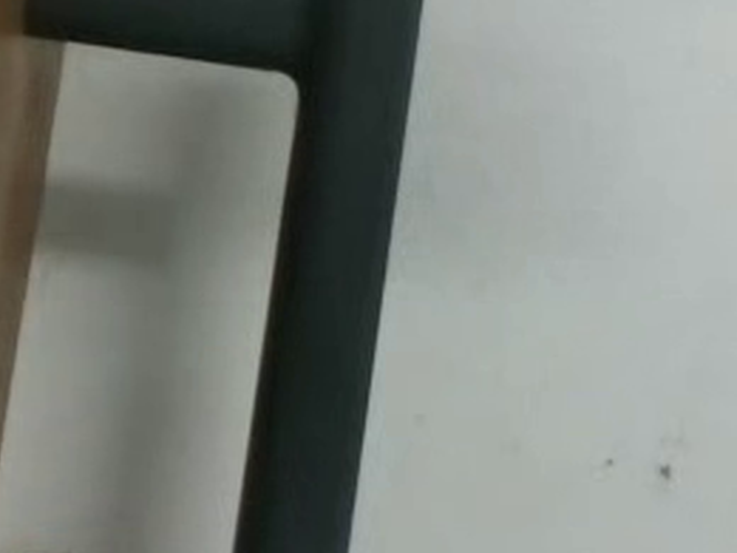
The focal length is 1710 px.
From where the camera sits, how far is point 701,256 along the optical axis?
0.314 meters

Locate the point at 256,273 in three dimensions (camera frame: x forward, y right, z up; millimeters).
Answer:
(308, -20, 1)

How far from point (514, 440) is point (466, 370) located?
0.049 ft

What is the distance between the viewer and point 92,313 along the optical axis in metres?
0.304

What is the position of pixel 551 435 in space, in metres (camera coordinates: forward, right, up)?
(0.307, 0.032, -0.028)

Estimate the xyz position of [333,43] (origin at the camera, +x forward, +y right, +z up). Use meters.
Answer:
(0.240, -0.005, 0.032)

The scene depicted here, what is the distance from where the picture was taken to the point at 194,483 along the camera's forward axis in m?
0.301

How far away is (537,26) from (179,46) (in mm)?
94

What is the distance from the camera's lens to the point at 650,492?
30.7 cm

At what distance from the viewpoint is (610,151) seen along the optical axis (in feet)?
1.034

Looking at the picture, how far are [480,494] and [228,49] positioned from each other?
0.101 metres

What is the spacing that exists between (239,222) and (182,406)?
0.035 m

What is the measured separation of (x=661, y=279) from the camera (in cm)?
31.3

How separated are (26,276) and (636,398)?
0.109m

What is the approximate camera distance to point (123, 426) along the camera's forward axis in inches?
11.87

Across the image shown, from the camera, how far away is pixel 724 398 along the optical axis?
311 mm

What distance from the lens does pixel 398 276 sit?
1.015ft
